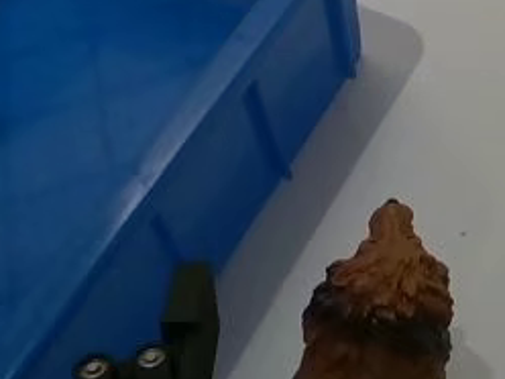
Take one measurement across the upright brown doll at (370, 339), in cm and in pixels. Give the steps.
True span ≈ 3.2 cm
Edge pixels: (301, 321), (449, 361)
Apparent span = √((449 - 301)² + (361 - 321)²) = 153 px
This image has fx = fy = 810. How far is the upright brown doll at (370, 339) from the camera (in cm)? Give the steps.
Depth = focal length · true span / apparent span = 810 · 3.2 / 153 = 16.9 cm
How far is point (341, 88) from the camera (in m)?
0.286
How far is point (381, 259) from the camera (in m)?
0.166
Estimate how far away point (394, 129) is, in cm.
27.3
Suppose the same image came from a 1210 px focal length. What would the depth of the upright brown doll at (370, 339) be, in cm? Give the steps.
Depth = focal length · true span / apparent span = 1210 · 3.2 / 153 = 25.3 cm
